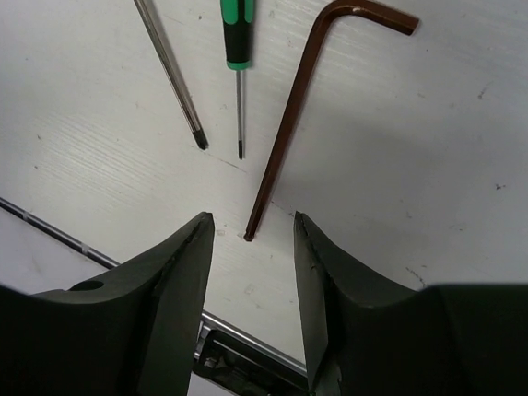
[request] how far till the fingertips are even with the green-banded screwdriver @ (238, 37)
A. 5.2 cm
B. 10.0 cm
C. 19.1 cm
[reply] A
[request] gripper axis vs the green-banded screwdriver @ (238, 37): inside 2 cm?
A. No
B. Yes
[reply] A
